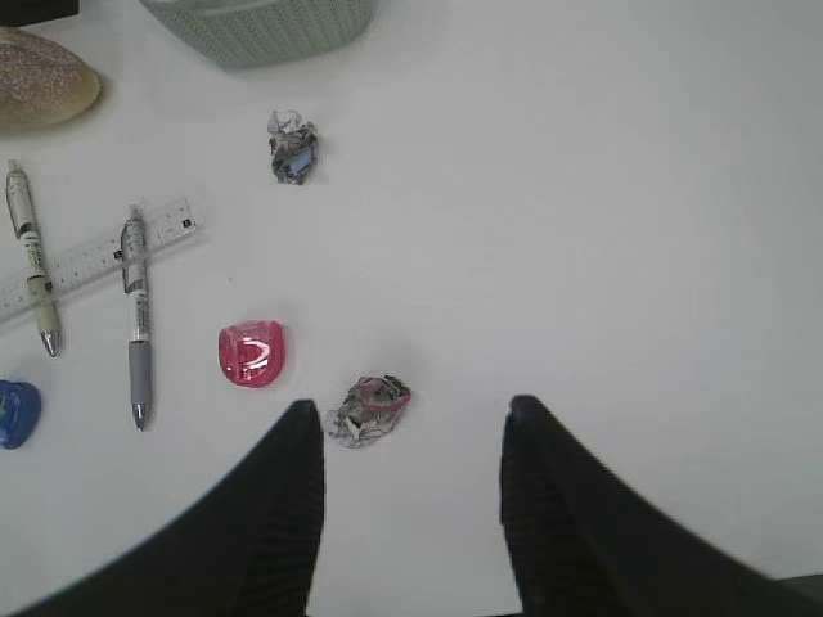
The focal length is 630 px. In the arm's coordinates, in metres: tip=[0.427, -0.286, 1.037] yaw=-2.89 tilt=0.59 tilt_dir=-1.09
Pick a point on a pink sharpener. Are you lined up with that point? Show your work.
Pink sharpener: at (252, 347)
Spot straight below the gripper: (463, 387)
Error right in the image ~ -0.128 m
Error up in the image ~ 0.025 m
Image right, in the arm's axes = (cos(yaw), sin(yaw)) = (cos(-2.89), sin(-2.89)) = (-0.969, -0.249)
Image up, in the arm's axes = (-sin(yaw), cos(yaw)) = (0.249, -0.969)
Move = error right * image right + error up * image up = -0.128 * (-0.969, -0.249) + 0.025 * (0.249, -0.969) = (0.130, 0.008) m
New position = tip + move = (0.427, -0.286) + (0.130, 0.008) = (0.557, -0.278) m
Distance to move = sqrt(0.130**2 + 0.008**2) = 0.130 m
Lined up (within 0.02 m)? 0.130 >= 0.02, so no
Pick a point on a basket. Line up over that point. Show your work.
Basket: at (241, 32)
Spot straight below the gripper: (463, 387)
Error right in the image ~ -0.134 m
Error up in the image ~ 0.220 m
Image right, in the arm's axes = (cos(yaw), sin(yaw)) = (cos(-2.89), sin(-2.89)) = (-0.969, -0.249)
Image up, in the arm's axes = (-sin(yaw), cos(yaw)) = (0.249, -0.969)
Move = error right * image right + error up * image up = -0.134 * (-0.969, -0.249) + 0.220 * (0.249, -0.969) = (0.185, -0.180) m
New position = tip + move = (0.427, -0.286) + (0.185, -0.180) = (0.612, -0.466) m
Distance to move = sqrt(0.185**2 + (-0.180)**2) = 0.258 m
Lined up before the move (within 0.02 m)? 0.258 >= 0.02, so no
